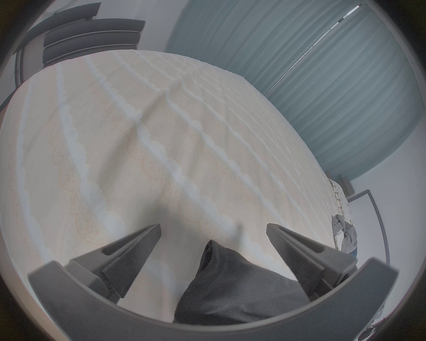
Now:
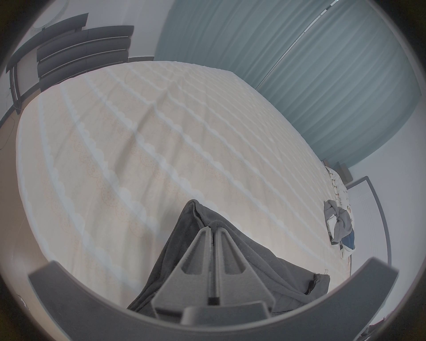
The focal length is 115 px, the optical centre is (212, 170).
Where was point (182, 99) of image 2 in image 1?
[199, 93]
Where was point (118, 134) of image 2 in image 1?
[112, 124]
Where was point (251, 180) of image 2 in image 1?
[278, 197]
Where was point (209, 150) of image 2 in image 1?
[235, 158]
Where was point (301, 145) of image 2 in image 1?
[309, 156]
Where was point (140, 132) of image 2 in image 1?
[145, 125]
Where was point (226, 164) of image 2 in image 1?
[254, 178]
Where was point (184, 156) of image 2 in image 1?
[206, 165]
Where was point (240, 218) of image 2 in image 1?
[272, 247]
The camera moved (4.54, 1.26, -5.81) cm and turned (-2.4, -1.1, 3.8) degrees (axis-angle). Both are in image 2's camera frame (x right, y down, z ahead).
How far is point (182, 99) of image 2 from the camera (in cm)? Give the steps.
Same point in image 1: (199, 93)
Lens distortion: too large to triangulate
Depth by eye ≈ 29.1 cm
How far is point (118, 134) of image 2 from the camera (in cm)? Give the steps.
Same point in image 1: (112, 124)
Lens distortion: too large to triangulate
Depth by eye ≈ 15.8 cm
